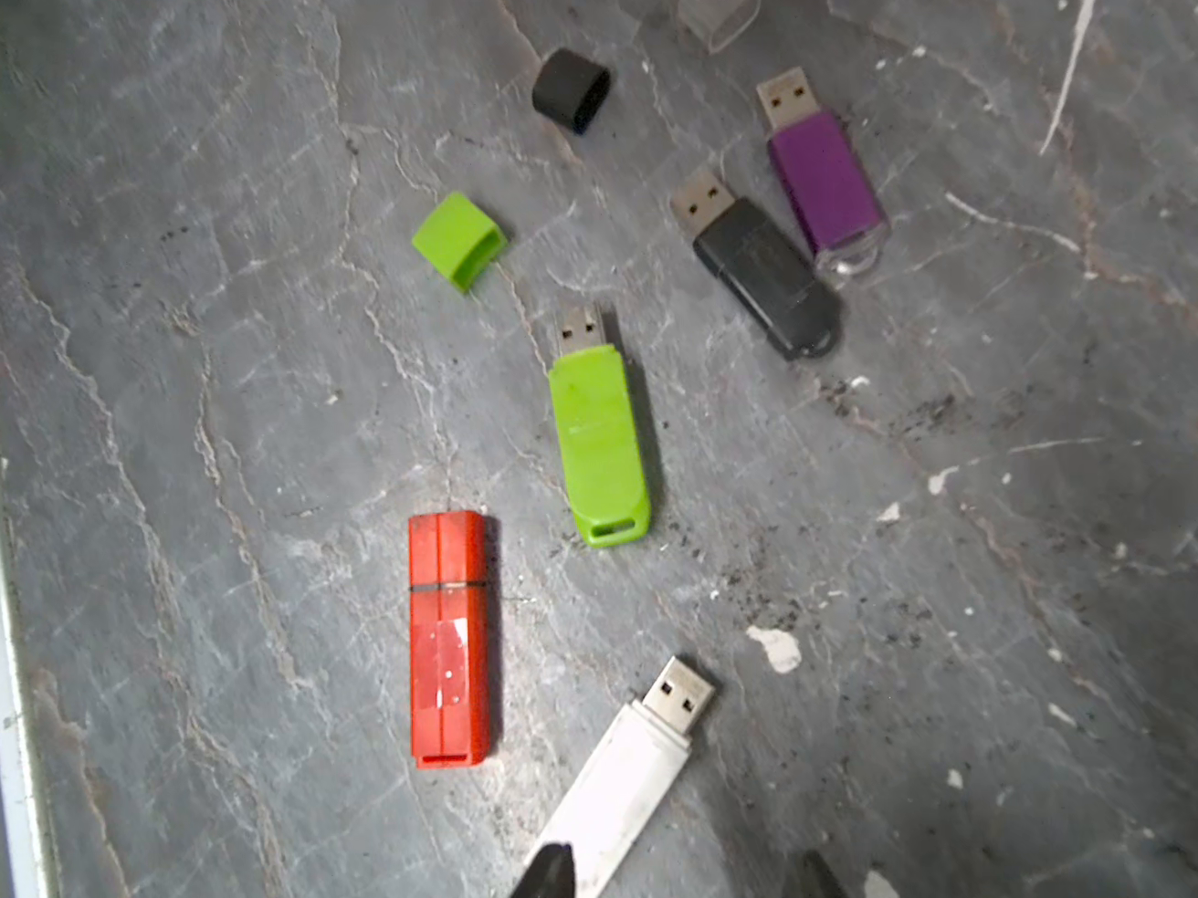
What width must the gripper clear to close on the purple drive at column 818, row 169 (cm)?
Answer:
1.8 cm
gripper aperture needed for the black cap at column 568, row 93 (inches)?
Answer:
0.7 in
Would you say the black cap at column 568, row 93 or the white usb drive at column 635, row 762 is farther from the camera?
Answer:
the black cap
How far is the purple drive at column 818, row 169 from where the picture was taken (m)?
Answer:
0.148 m
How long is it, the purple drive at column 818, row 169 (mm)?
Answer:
52 mm
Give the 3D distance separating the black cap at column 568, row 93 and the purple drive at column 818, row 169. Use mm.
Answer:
69 mm
